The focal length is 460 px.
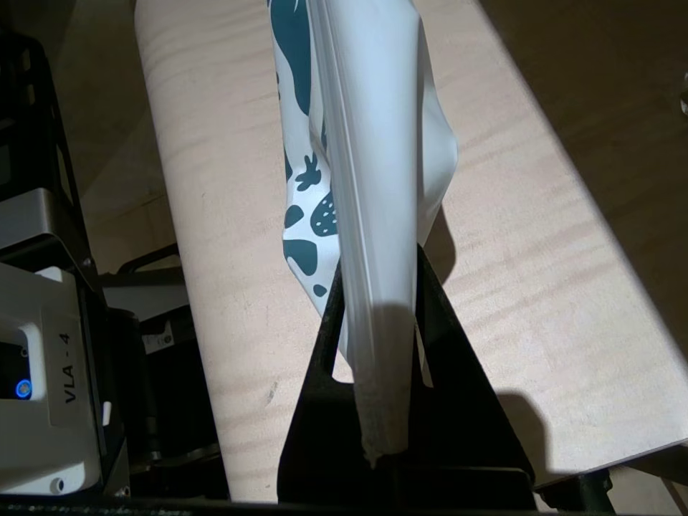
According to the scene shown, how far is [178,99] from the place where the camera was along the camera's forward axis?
0.286m

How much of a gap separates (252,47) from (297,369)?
0.197 meters

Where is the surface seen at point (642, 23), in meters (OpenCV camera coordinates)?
(0.156, -0.122, 0.241)

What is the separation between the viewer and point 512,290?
211 millimetres

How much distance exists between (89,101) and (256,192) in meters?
1.429

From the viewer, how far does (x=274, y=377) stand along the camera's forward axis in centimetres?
22.0

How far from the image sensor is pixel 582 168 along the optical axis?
22.2 centimetres

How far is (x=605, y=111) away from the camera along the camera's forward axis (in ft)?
0.751

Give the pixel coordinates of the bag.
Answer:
[375,144]

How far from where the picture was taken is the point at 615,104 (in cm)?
22.9

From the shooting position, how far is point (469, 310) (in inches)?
8.35

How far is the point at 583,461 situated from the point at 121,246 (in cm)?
124.6

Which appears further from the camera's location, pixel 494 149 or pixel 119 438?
pixel 119 438

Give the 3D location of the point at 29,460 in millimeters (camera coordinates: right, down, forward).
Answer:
(-223, 143, 323)

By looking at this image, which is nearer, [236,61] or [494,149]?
[494,149]

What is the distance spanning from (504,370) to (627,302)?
0.200 feet

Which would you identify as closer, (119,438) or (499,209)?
(499,209)

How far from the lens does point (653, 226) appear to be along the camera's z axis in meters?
0.207
